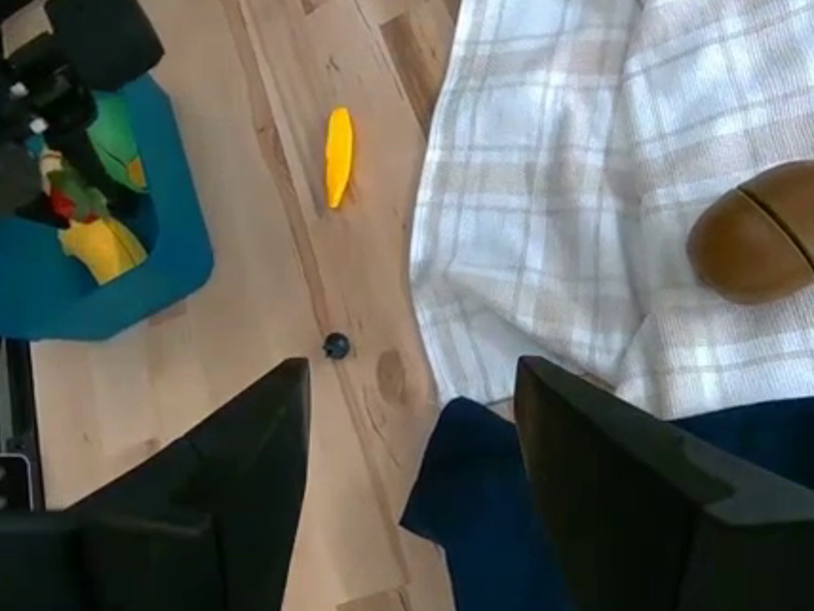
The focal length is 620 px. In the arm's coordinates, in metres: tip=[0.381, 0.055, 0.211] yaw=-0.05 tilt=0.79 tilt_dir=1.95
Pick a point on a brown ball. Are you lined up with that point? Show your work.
Brown ball: at (782, 231)
Where the gripper would land, going straight down: (554, 452)
Error right in the picture ~ 0.100 m
Error up in the picture ~ 0.077 m
Picture right, in the arm's axes = (cos(yaw), sin(yaw)) = (cos(-0.05), sin(-0.05)) = (0.999, -0.050)
Picture up, in the arm's axes = (-sin(yaw), cos(yaw)) = (0.050, 0.999)
Move = error right * picture right + error up * picture up = 0.100 * (0.999, -0.050) + 0.077 * (0.050, 0.999) = (0.104, 0.072) m
New position = tip + move = (0.381, 0.055) + (0.104, 0.072) = (0.485, 0.127) m
Distance to move = sqrt(0.104**2 + 0.072**2) = 0.126 m
Lined up (within 0.02 m)? 0.126 >= 0.02, so no
